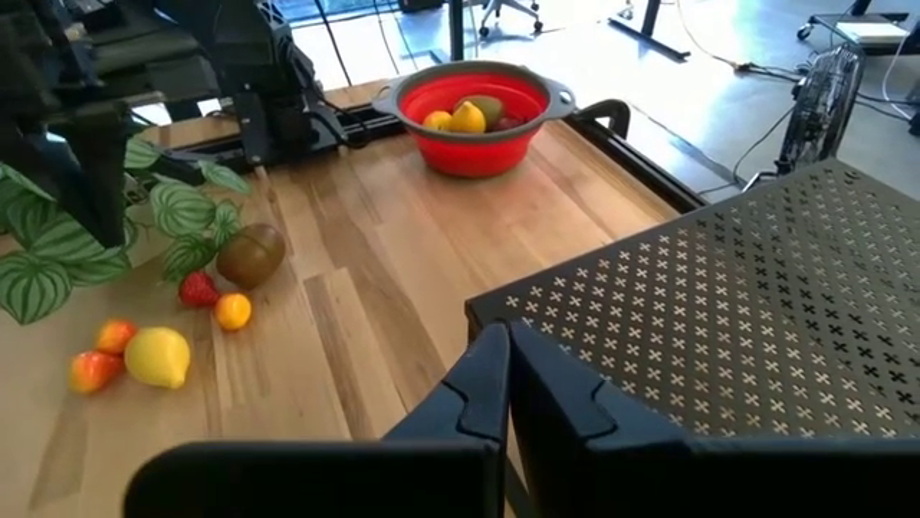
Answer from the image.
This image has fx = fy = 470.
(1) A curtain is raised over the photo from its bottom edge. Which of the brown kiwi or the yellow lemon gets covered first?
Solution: The yellow lemon.
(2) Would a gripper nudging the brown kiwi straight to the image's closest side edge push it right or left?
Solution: Left.
